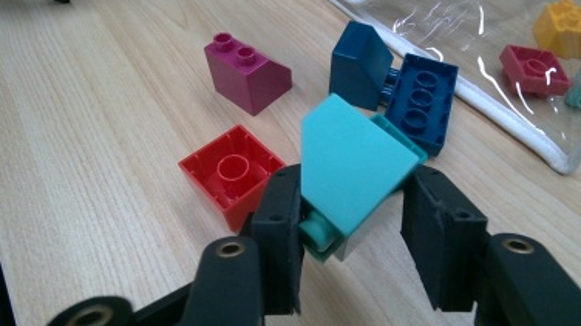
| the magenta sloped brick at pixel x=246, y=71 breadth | 4cm |
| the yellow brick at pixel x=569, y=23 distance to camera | 21cm |
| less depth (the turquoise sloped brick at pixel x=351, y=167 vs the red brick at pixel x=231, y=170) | The turquoise sloped brick |
